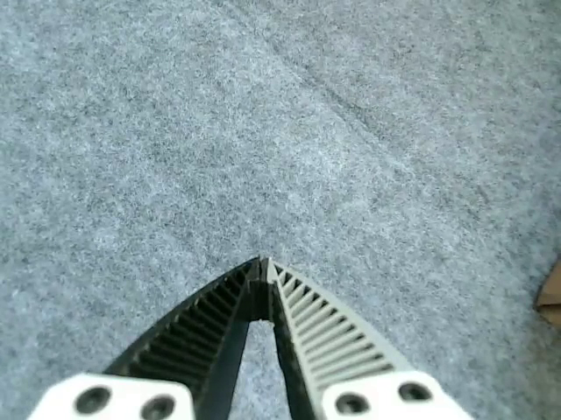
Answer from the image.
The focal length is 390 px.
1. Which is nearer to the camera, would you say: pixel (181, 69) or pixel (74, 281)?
Pixel (74, 281).
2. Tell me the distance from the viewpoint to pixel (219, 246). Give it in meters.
Approx. 0.163 m.
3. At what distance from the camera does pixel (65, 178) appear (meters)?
Approx. 0.163 m.
